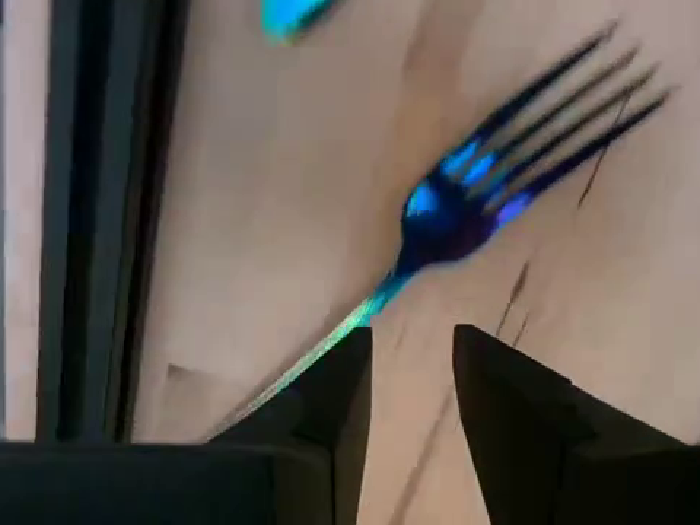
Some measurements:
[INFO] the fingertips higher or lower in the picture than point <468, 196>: lower
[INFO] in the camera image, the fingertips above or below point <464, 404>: above
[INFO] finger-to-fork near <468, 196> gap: 43 millimeters
